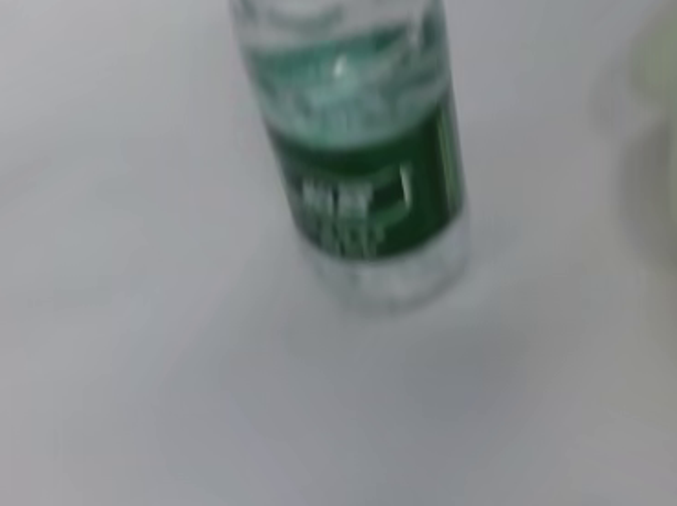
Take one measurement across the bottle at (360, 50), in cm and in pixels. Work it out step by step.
Real size ≈ 5.7 cm
Edges: (246, 69), (446, 36)
Size in pixels = √((446 − 246)² + (69 − 36)²) = 203 px
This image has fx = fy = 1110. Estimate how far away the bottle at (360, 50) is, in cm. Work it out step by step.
Depth = focal length × real size ÷ size in pixels = 1110 × 5.7 ÷ 203 = 31.2 cm
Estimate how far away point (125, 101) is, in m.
0.46
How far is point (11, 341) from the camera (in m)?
0.39
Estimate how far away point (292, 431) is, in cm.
35.7
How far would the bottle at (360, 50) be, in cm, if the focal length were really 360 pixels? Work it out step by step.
Depth = focal length × real size ÷ size in pixels = 360 × 5.7 ÷ 203 = 10.1 cm
